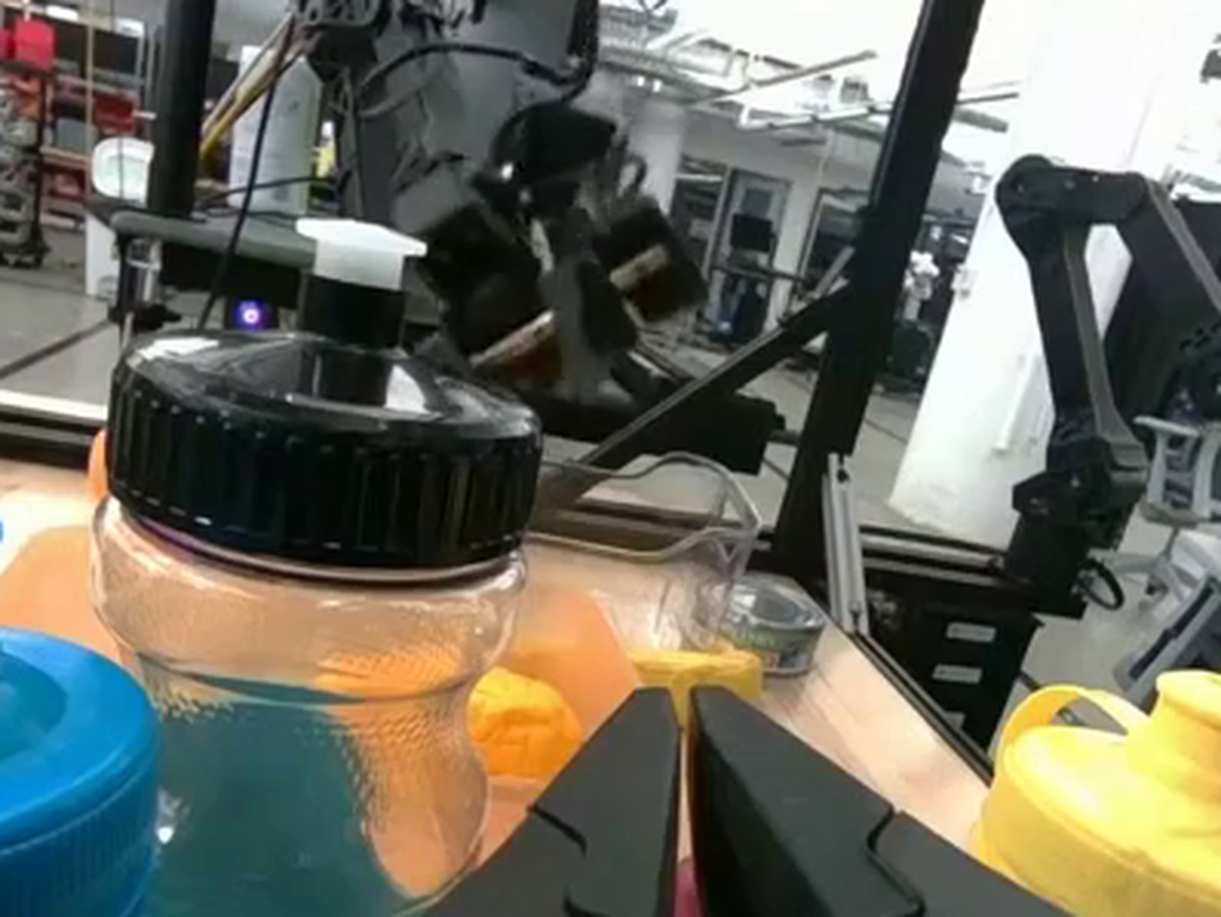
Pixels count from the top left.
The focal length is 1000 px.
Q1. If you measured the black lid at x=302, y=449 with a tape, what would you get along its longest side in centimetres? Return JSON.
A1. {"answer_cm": 6.1}

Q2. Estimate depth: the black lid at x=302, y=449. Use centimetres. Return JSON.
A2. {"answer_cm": 13.3}

